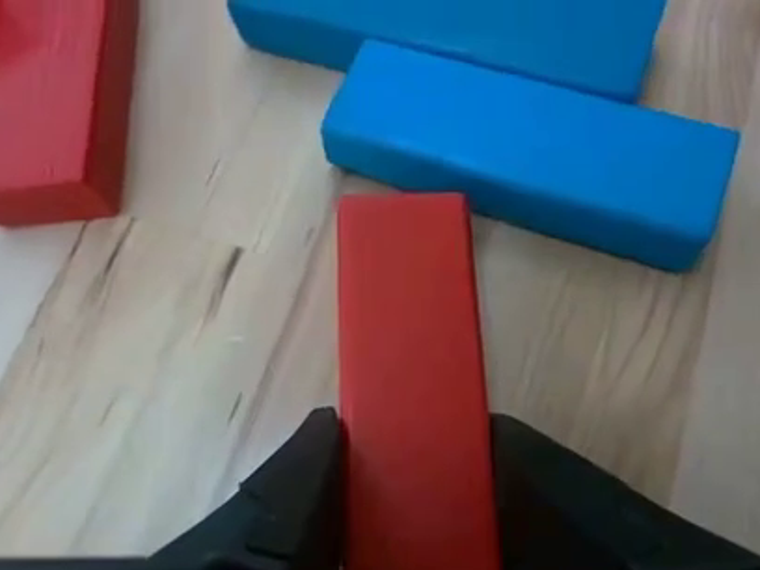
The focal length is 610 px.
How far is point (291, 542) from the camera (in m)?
0.061
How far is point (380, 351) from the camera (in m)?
0.096
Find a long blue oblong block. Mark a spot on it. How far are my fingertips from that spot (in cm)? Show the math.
Where the fingertips would meet: pixel (415, 446), depth ≈ 11.0 cm
Long blue oblong block: pixel (600, 170), depth ≈ 9.2 cm
Forward = object depth − fingertip depth = 9.2 − 11.0 = -1.8 cm
Right of the fingertips ≈ 2.7 cm
Down from the fingertips ≈ -4.5 cm
Total distance = √(forward² + right² + down²) = √((-1.8)² + 2.7² + (-4.5)²) = 5.5 cm
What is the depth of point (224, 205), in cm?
10.4
